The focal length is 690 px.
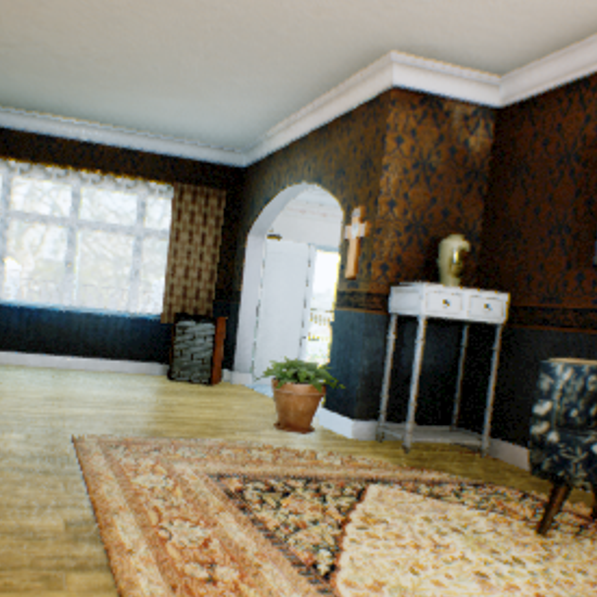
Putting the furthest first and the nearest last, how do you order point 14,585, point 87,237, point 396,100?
point 87,237 → point 396,100 → point 14,585

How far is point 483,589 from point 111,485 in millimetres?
1875

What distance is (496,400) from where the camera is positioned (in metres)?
5.94

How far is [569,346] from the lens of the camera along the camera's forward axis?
528 centimetres

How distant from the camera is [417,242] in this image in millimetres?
6197

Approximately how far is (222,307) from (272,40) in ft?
15.1

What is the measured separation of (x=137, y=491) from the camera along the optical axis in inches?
134

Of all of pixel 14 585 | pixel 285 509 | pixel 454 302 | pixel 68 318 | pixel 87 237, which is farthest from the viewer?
pixel 87 237

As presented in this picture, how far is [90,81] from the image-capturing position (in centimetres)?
723

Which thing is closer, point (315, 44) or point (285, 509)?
point (285, 509)

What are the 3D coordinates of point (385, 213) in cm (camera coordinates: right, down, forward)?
(71, -69, 607)

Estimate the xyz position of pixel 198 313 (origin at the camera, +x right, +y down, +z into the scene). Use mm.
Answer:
(-1411, 241, 9490)

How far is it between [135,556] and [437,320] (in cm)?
426

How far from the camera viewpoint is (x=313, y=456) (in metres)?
4.95

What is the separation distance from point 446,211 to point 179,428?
298 centimetres

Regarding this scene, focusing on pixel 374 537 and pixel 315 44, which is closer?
pixel 374 537

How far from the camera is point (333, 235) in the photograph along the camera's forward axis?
41.2ft

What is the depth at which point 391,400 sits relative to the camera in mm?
6126

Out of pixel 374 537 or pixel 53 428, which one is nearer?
pixel 374 537

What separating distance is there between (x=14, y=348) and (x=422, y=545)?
7023 millimetres

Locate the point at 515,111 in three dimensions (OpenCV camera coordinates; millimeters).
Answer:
(1798, -1546, 6210)

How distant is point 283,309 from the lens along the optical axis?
9783mm

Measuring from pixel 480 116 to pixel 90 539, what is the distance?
5105 millimetres
